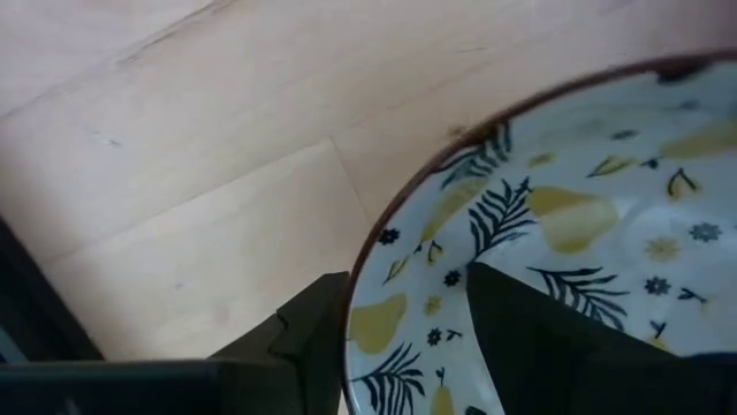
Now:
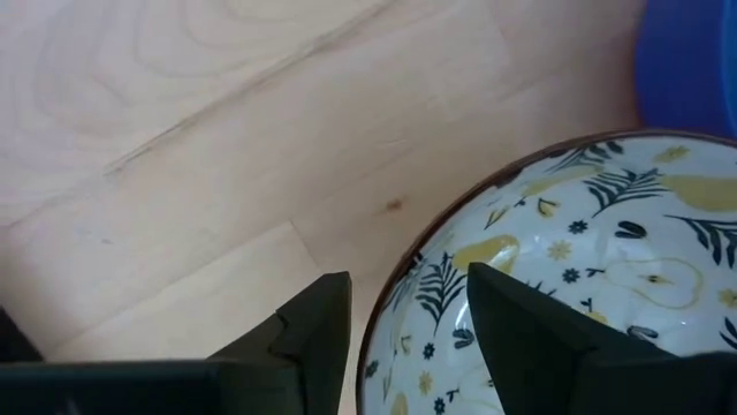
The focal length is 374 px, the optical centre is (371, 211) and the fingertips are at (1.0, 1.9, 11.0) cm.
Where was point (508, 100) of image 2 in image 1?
[614, 12]
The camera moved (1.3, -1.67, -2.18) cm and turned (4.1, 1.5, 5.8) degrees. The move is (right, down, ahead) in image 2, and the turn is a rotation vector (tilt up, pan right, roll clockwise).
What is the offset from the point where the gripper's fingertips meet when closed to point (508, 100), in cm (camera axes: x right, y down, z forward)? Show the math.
Same point in image 1: (614, 12)
Lens distortion: small
With the camera's turn undone = (614, 12) rotated by (-4.1, -1.5, -5.8) degrees = (573, 26)
Parallax in y = 26 - 100 = -74 px
Pixels from centre = 26 - 211 = -185 px
Depth = (focal length * move down - pixels from centre * move ahead) / parallax = (374 * (-1.67) - (-185) * (-2.18)) / (-74) = (-624.58 - 403.3) / (-74) = -1027.88 / (-74) = 13.9 cm
Right of the camera = (x - centre x) * depth / focal length = (508 - 371) * 13.9 / 374 = 5.1 cm
Down from the camera = (y - centre y) * depth / focal length = (100 - 211) * 13.9 / 374 = -4.1 cm
From the fingertips = (right, down, depth) - fingertips = (5.1, -4.1, 13.9) - (1.0, 1.9, 11.0) = (4.1, -6.0, 2.9) cm
Between the fingers? no
